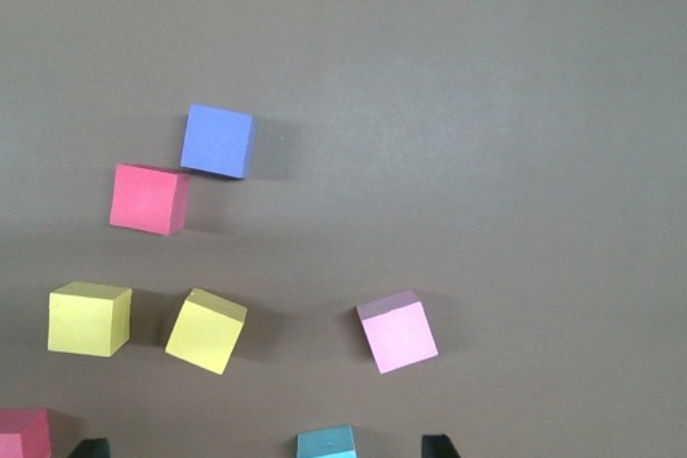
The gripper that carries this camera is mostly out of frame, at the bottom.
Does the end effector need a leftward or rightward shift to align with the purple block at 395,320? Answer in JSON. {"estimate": "right"}
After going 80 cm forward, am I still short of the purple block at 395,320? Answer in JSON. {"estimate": false}
